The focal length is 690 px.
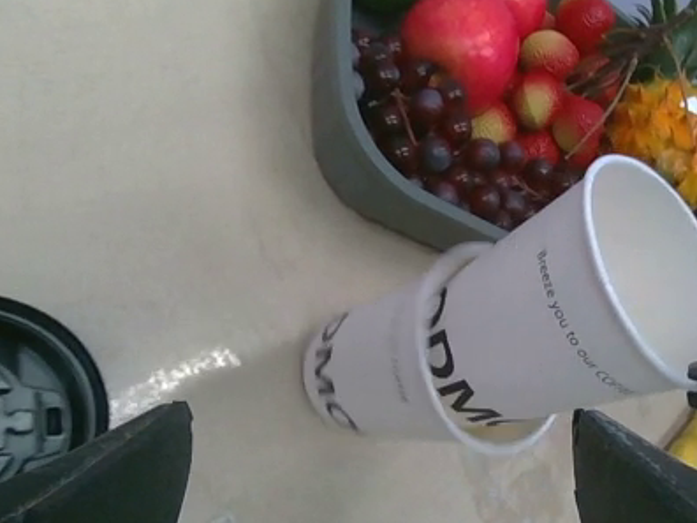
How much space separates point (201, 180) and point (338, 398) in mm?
134

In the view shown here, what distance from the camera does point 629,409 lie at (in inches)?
19.65

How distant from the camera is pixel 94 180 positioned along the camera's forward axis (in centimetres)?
33.6

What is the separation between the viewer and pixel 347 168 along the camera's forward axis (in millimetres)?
377

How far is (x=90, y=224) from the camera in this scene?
1.076ft

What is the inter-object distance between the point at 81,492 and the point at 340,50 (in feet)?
0.985

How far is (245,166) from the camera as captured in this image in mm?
384

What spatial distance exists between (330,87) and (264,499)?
21.1 cm

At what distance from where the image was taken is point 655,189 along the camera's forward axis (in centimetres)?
24.8

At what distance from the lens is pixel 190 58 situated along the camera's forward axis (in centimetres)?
38.8

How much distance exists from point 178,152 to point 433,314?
0.171m

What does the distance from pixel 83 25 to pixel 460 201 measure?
8.49 inches

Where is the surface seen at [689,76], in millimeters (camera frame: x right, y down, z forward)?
(267, -146, 523)

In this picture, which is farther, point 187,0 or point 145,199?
point 187,0

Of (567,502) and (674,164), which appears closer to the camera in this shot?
(567,502)

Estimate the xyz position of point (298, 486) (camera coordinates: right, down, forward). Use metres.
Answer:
(-0.025, 0.112, 0.338)

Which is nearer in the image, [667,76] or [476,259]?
[476,259]

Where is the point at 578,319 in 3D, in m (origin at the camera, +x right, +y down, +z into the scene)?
(0.072, 0.018, 0.208)

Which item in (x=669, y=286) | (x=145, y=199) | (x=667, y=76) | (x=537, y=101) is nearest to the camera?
(x=669, y=286)

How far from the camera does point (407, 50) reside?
1.403ft

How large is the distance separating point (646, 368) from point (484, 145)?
220mm

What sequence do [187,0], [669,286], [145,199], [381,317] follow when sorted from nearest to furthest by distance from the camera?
[669,286] < [381,317] < [145,199] < [187,0]

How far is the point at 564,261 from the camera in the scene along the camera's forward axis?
210 millimetres
